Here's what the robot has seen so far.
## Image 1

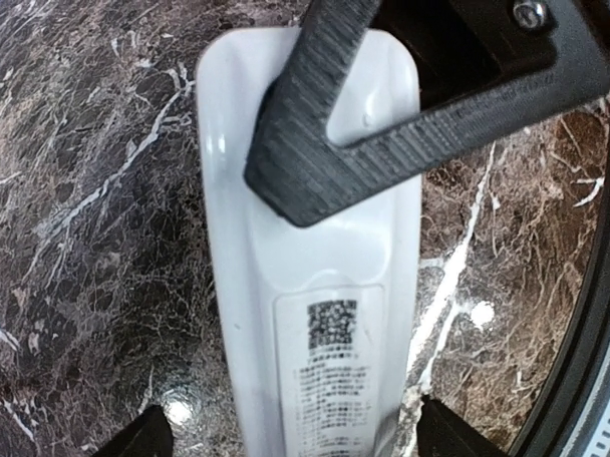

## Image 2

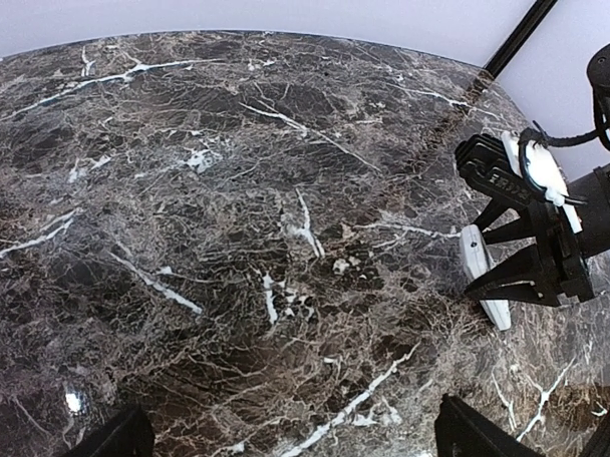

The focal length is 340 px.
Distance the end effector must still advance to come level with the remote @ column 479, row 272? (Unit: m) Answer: approximately 0.14m
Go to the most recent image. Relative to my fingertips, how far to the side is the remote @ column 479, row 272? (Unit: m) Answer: 0.14m right
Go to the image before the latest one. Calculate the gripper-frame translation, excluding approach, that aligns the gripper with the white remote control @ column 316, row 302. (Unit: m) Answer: 0.00m right, then 0.05m up
